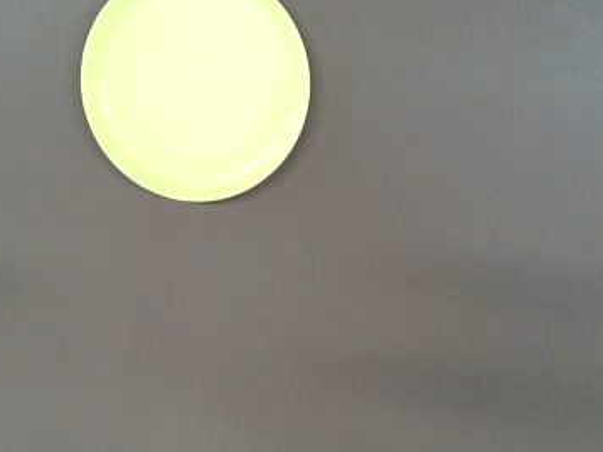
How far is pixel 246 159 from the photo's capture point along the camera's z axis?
563mm

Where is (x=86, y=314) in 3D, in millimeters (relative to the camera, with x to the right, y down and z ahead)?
(-201, 82, 591)

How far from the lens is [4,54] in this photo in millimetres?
539

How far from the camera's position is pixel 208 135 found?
1.832ft

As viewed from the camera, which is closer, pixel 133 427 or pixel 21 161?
pixel 21 161

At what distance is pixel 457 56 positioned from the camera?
556mm

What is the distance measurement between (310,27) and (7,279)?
34.8 centimetres

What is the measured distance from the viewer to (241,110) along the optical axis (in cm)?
55.5

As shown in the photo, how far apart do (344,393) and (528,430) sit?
18.5 cm

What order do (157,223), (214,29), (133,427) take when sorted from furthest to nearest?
(133,427)
(157,223)
(214,29)

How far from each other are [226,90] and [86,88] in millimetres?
115

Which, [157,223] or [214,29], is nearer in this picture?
[214,29]

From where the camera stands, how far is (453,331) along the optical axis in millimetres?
610

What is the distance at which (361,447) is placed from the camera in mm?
633

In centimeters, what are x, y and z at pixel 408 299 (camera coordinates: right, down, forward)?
(9.6, 6.8, 60.1)

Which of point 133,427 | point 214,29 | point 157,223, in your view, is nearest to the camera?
point 214,29

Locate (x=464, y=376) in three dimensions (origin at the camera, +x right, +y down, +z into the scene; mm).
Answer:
(153, 144, 620)

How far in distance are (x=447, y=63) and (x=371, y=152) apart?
3.62 inches

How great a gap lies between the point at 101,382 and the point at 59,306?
0.09 m

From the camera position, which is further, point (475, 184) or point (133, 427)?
point (133, 427)

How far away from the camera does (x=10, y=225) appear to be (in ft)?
1.87

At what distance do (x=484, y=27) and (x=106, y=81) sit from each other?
308mm

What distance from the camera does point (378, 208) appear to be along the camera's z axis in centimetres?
58.1
